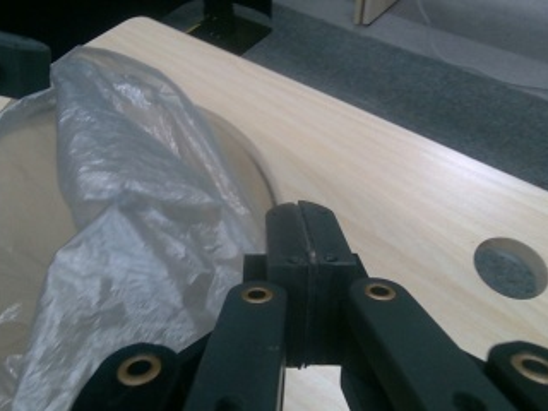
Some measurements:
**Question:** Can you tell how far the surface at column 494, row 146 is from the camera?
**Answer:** 46.1 in

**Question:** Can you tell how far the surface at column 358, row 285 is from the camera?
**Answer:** 3.0 in

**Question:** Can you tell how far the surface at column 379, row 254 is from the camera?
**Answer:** 11.4 in

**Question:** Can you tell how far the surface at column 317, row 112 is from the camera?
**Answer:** 15.2 in

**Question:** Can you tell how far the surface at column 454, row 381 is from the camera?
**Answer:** 2.0 in

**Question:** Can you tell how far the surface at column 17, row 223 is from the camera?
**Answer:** 12.1 in

